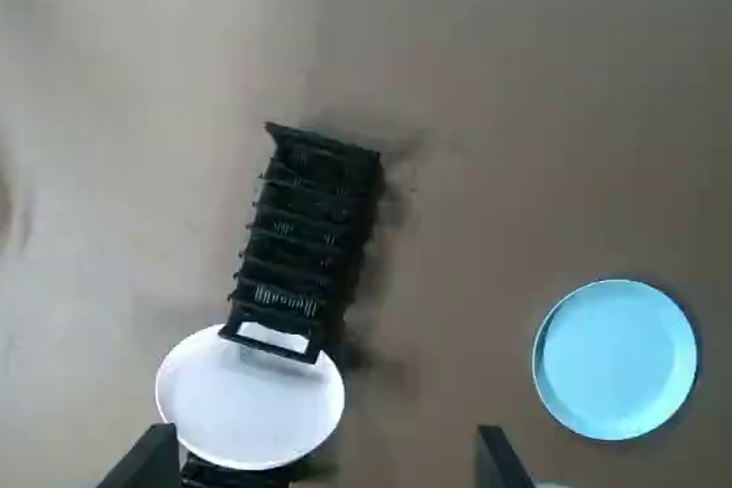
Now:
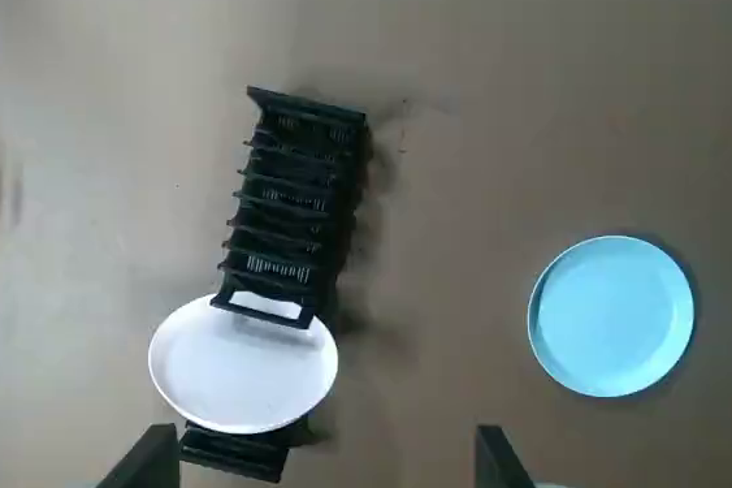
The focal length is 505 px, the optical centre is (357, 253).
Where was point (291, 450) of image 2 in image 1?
[292, 485]
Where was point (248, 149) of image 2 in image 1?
[262, 182]
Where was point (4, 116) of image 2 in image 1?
[21, 140]
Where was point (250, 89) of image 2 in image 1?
[267, 124]
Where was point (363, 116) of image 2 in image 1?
[377, 155]
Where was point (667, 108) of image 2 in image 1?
[672, 158]
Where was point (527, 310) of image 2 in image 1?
[532, 352]
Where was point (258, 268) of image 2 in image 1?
[266, 300]
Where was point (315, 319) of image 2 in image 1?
[322, 353]
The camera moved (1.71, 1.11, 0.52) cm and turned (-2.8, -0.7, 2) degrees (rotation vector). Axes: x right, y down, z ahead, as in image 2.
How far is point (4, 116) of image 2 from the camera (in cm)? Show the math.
Match in image 1: (21, 140)
Lens distortion: small
Corrected for the turn = (21, 140) rotated by (2.8, 0.7, -2) degrees = (22, 127)
Shift in x = 22 - 4 = 18 px
Pixels from centre = 22 - 357 = -335 px
Depth = (focal length × move right - pixels from centre × move ahead) / shift = (505 × 1.71 - (-335) × 0.52) / 18 = (863.55 - (-174.2)) / 18 = 1037.75 / 18 = 57.7 cm
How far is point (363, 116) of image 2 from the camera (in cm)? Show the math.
Match in image 1: (377, 155)
Lens distortion: small
Corrected for the turn = (377, 155) rotated by (2.8, 0.7, -2) degrees = (380, 128)
Shift in x = 380 - 363 = 17 px
Pixels from centre = 380 - 357 = 23 px
Depth = (focal length × move right - pixels from centre × move ahead) / shift = (505 × 1.71 - 23 × 0.52) / 17 = (863.55 - 11.96) / 17 = 851.59 / 17 = 50.1 cm
